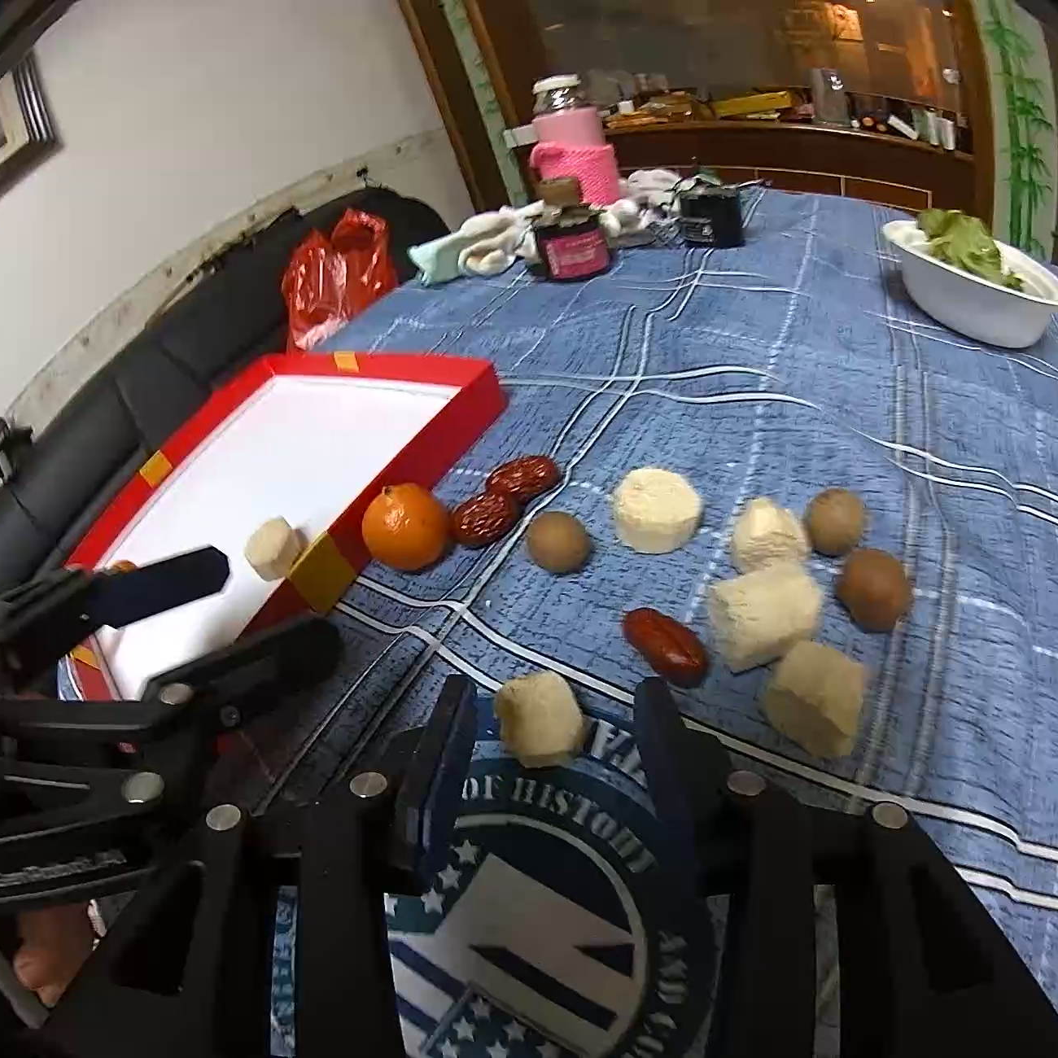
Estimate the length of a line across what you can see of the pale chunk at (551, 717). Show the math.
Real size ≈ 2.3 cm
Endpoints: (499, 728), (582, 711)
Size in pixels = √((582 − 499)² + (728 − 711)²) = 85 px
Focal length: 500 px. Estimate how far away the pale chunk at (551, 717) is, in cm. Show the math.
Distance from the camera = focal length × real size / size in pixels = 500 × 2.3 / 85 = 13.5 cm
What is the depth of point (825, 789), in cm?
11.1
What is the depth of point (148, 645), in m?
0.208
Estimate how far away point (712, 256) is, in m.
0.334
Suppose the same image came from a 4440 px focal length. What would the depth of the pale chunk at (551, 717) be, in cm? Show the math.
Distance from the camera = focal length × real size / size in pixels = 4440 × 2.3 / 85 = 120.1 cm
